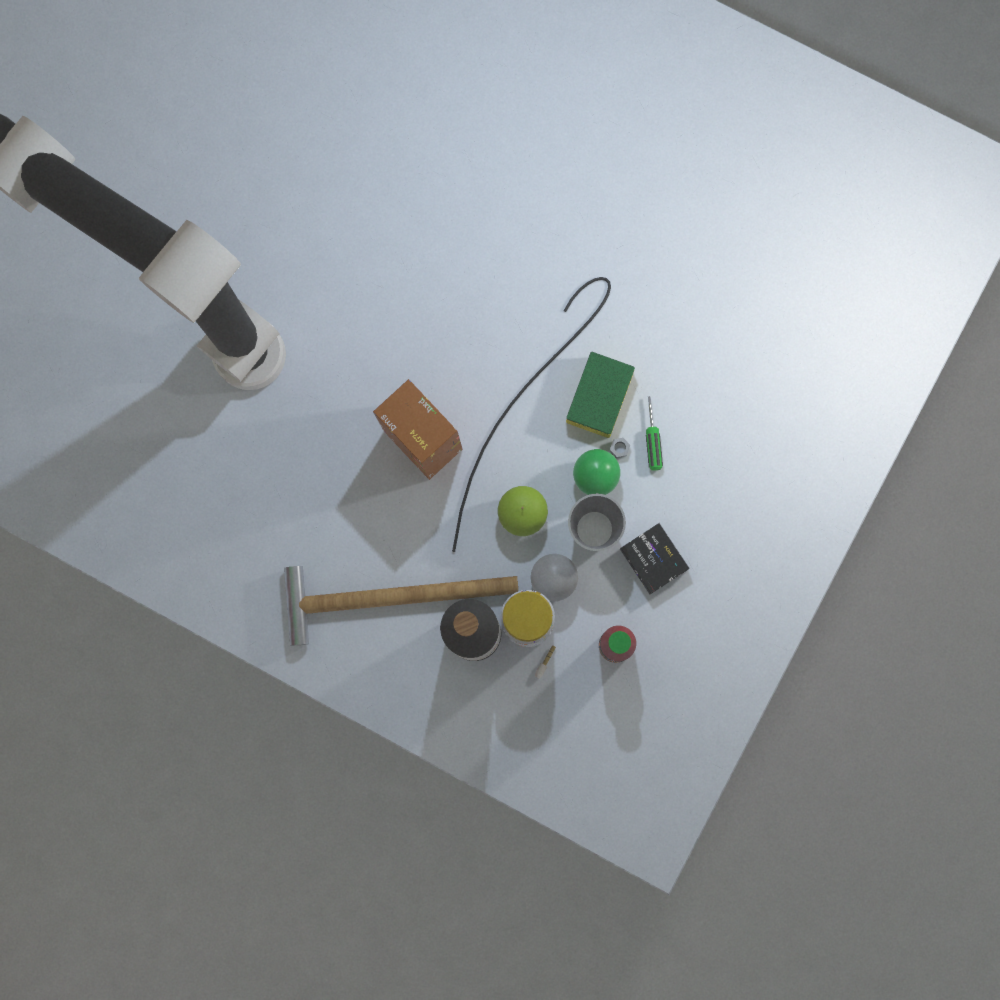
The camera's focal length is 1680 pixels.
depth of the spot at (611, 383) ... 8ft
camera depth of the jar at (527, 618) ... 7ft
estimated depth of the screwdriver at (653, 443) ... 8ft
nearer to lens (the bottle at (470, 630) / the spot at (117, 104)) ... the bottle at (470, 630)
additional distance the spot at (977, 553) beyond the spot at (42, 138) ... 4ft
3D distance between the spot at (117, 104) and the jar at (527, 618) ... 3ft
